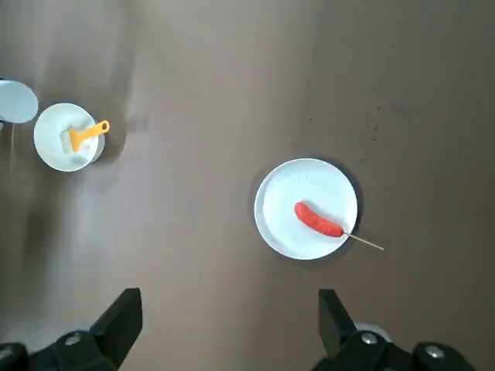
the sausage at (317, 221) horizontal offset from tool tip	Right 12.8 centimetres
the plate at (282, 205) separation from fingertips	40.2 centimetres
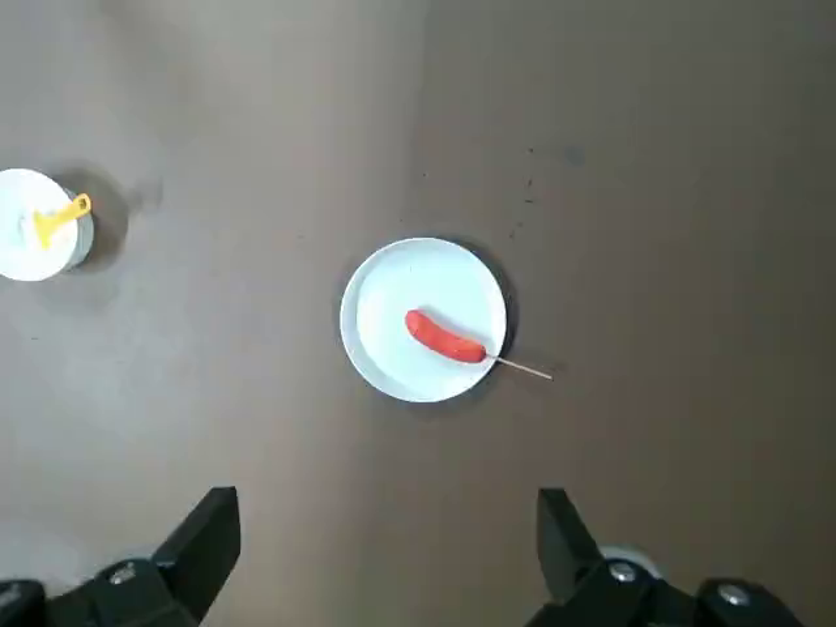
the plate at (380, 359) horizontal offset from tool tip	Left 3.8 centimetres
